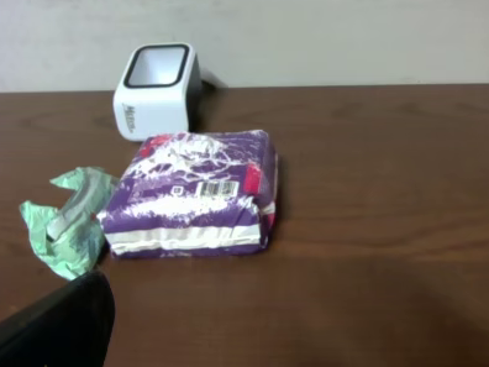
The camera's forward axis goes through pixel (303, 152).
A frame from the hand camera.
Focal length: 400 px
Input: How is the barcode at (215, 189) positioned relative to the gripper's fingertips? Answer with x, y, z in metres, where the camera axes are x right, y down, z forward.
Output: (-0.068, -0.006, 0.215)
